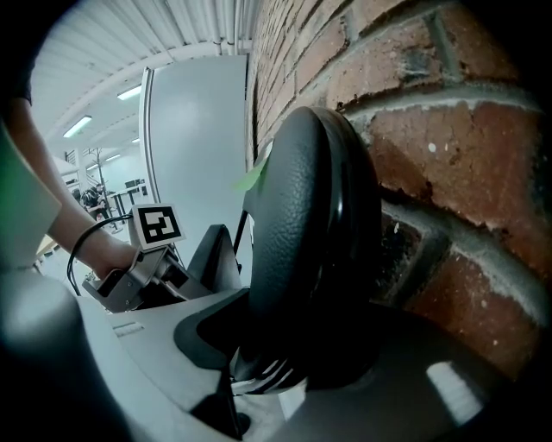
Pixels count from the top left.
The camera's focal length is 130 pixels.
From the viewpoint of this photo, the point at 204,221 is 674 mm away.
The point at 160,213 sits 145 mm from the camera.
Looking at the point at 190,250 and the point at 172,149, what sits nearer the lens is the point at 172,149.
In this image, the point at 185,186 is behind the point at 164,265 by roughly 440 mm.
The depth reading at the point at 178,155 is 498 mm.
